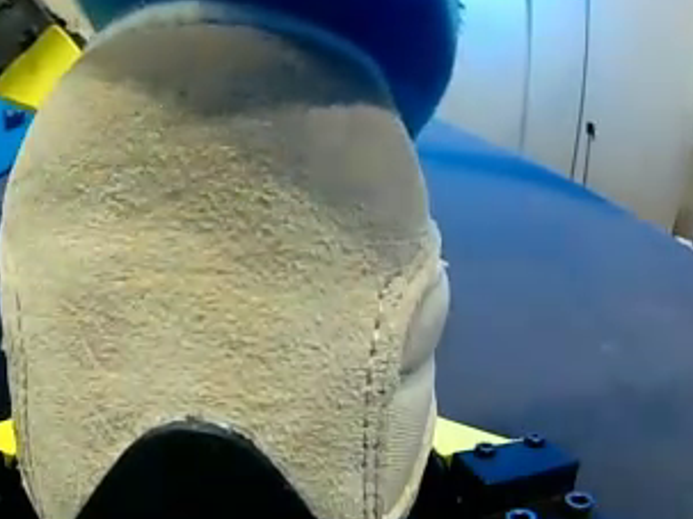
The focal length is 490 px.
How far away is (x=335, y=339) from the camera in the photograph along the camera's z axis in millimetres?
72

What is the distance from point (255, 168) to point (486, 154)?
615 millimetres

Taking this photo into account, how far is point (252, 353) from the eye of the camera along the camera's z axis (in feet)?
0.221

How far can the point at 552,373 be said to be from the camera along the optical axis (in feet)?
0.640

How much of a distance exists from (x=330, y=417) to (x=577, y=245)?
1.076ft

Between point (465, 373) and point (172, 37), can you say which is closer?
point (172, 37)

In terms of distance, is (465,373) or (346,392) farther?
(465,373)

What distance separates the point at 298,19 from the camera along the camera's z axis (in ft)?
0.225

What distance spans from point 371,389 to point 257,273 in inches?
1.01

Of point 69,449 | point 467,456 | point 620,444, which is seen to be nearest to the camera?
point 69,449

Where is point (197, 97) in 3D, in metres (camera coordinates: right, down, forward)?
(-0.021, -0.024, 0.065)

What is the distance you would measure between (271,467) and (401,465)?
26 millimetres

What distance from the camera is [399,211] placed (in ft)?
0.256

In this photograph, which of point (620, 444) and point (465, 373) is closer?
point (620, 444)

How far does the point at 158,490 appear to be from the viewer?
57 mm

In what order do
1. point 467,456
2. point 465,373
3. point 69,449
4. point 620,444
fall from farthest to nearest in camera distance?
point 465,373 → point 620,444 → point 467,456 → point 69,449

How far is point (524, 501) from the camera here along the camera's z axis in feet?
0.259

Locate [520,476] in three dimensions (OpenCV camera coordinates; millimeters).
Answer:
(34, 40, 80)

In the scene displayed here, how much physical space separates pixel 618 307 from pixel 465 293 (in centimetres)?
9.9

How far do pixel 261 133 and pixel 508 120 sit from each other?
235.2 cm

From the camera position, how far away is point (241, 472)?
0.201 ft

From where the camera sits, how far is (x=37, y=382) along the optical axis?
0.066 meters

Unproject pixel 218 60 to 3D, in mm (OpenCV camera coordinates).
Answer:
(-18, -30, 66)
